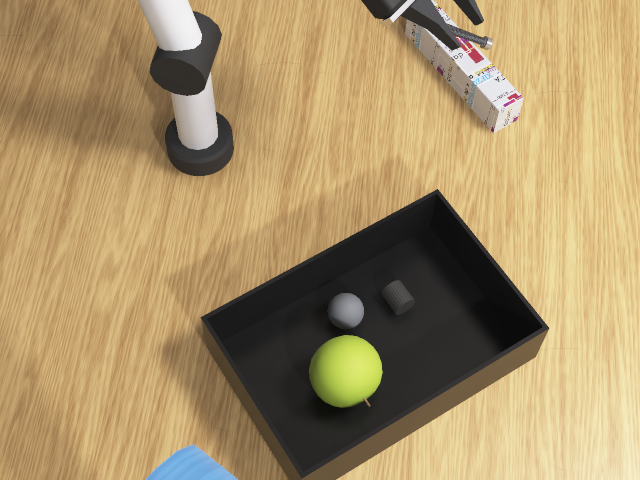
Which one's nearer, the box at (470, 75) or the bolt at (481, 41)?
the bolt
Which one's nearer, point (452, 127) or the ball at (345, 311)?
the ball at (345, 311)
Taking depth into account, what's the distance between the box at (470, 75) and the cap at (398, 297)?
approx 31.1cm
